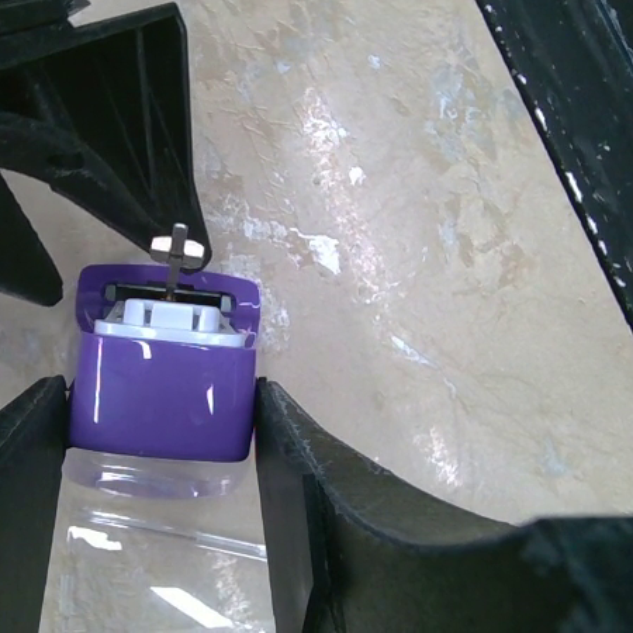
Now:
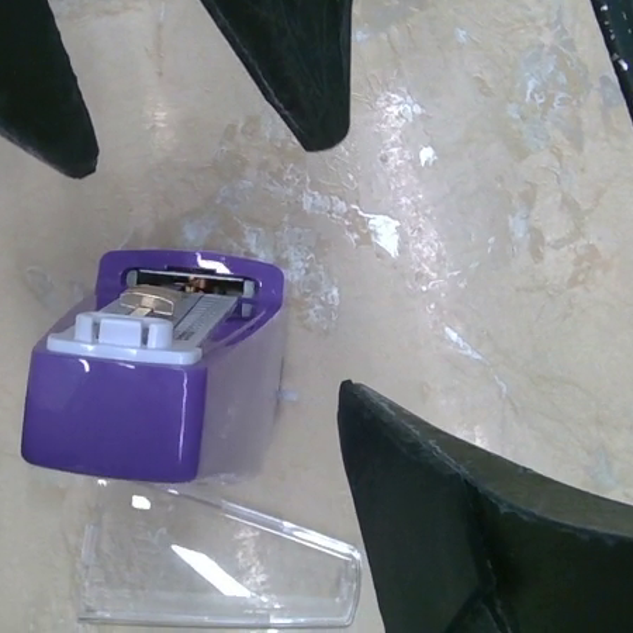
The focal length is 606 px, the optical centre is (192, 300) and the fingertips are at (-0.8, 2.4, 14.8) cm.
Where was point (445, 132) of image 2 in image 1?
[370, 152]
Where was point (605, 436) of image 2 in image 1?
[550, 424]
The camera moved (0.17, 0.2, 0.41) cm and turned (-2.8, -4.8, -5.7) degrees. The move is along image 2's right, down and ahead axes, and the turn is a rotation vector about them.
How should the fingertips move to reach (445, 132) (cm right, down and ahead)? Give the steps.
Same point in image 1: (370, 152)
Lens distortion: small
Corrected for the turn = (370, 152) rotated by (2.8, 4.8, 5.7) degrees = (445, 137)
Shift in y = 137 − 132 = 5 px, too small to triangulate
Estimated depth ≈ 32.4 cm
Right of the camera = (x − centre x) × depth / focal length = (445 − 192) × 32.4 / 606 = 13.5 cm
Down from the camera = (y − centre y) × depth / focal length = (132 − 300) × 32.4 / 606 = -9.0 cm
From the fingertips = (right, down, depth) − fingertips = (13.5, -9.0, 32.4) − (-0.8, 2.4, 14.8) = (14.3, -11.4, 17.6) cm
Would closing now pinch that exact spot? no
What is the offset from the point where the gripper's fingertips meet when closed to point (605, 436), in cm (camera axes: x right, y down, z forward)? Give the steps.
Same point in image 1: (550, 424)
Lens distortion: small
Corrected for the turn = (550, 424) rotated by (2.8, 4.8, 5.7) degrees = (604, 438)
Shift in y = 438 − 436 = 2 px, too small to triangulate
Estimated depth ≈ 30.1 cm
Right of the camera ≈ 20.8 cm
Down from the camera ≈ 6.9 cm
From the fingertips = (right, down, depth) − fingertips = (20.8, 6.9, 30.1) − (-0.8, 2.4, 14.8) = (21.6, 4.5, 15.3) cm
Would closing now pinch that exact spot? no
